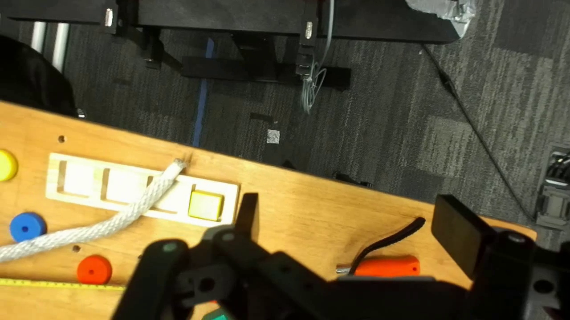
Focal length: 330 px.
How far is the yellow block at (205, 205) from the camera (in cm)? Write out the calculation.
Real span ~ 3.6 cm
Opposite edges: (189, 202), (221, 208)
Span in the image = sqrt((221 - 189)**2 + (208 - 202)**2) = 33 px
Distance = focal length * real span / span in the image = 330 * 3.6 / 33 = 36.0 cm
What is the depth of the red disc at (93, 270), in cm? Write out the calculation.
Real span ~ 3.7 cm
Opposite edges: (77, 270), (111, 270)
Span in the image = 111 - 77 = 34 px
Distance = focal length * real span / span in the image = 330 * 3.7 / 34 = 35.9 cm
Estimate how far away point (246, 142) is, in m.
1.29
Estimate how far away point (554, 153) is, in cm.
123.2
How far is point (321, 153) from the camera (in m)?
1.28
